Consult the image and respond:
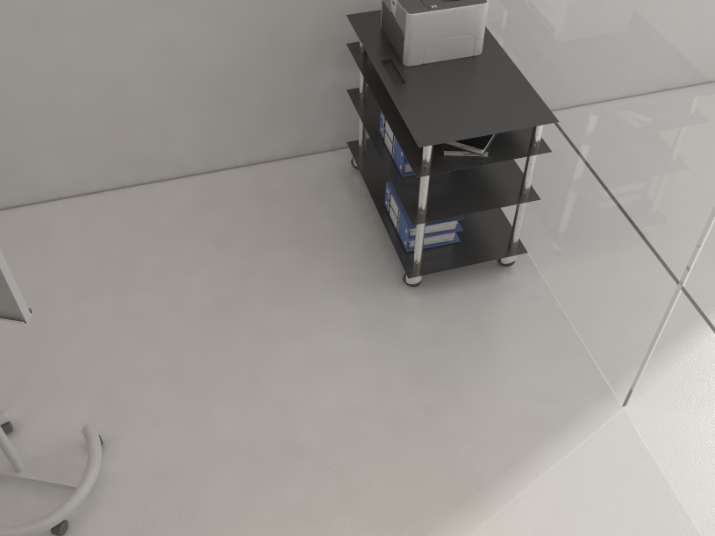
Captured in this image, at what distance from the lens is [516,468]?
2916mm

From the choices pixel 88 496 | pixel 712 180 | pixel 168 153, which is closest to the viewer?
pixel 712 180

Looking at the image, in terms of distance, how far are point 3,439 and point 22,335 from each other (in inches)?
31.2

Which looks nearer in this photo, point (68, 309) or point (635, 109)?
point (635, 109)

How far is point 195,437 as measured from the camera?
299 centimetres

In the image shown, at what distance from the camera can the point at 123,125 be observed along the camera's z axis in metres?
3.71

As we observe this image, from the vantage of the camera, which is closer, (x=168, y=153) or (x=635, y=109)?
(x=635, y=109)

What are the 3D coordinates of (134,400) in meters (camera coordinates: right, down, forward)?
(-0.89, 0.53, 3.11)

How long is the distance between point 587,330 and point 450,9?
142 cm

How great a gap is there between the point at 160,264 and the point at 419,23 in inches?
62.8

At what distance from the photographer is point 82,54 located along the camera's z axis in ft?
11.1

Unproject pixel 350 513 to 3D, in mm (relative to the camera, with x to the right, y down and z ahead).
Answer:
(-25, 877, 2791)

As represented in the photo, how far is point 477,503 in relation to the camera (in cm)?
282

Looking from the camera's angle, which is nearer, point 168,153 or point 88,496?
point 88,496

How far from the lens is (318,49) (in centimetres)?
371

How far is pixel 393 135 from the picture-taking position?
3337 mm

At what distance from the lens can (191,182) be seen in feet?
13.1

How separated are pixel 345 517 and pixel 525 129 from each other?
65.6 inches

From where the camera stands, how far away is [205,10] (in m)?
3.40

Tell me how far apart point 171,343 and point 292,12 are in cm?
158

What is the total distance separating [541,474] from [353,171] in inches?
73.2

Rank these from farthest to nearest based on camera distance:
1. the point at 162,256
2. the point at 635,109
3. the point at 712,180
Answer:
the point at 162,256 > the point at 635,109 > the point at 712,180

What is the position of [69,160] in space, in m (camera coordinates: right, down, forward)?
(-1.39, -0.52, 3.76)
